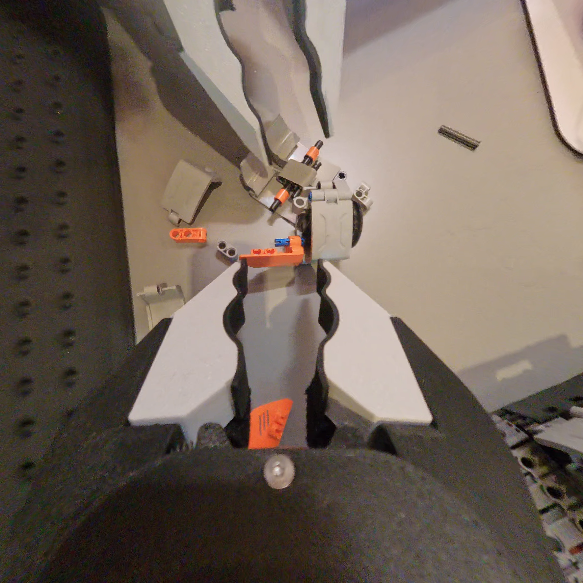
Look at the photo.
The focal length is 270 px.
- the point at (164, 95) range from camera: 7.8 inches
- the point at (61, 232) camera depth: 6.1 inches
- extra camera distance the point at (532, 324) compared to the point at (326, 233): 1.5 inches
